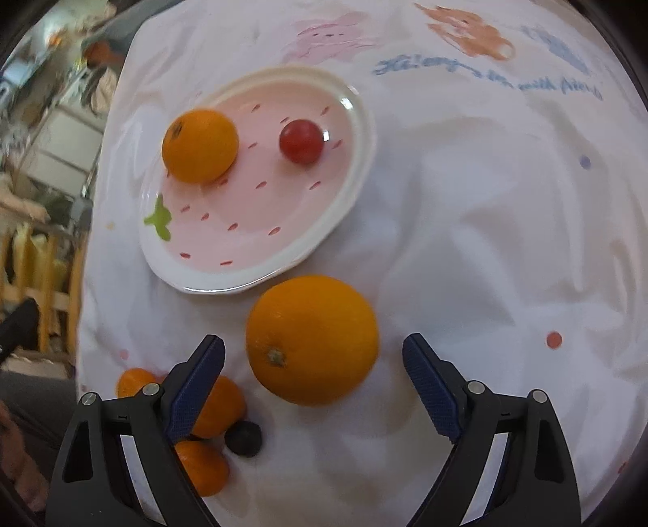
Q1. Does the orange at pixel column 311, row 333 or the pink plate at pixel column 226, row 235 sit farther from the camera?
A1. The pink plate

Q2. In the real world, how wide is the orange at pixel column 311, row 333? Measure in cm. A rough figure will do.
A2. Roughly 6 cm

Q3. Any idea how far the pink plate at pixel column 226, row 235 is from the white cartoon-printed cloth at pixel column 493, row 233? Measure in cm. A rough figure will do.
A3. Roughly 17 cm

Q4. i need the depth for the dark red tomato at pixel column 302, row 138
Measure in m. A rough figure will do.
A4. Roughly 0.14 m

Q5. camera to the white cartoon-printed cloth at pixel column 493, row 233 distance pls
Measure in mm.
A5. Roughly 105 mm

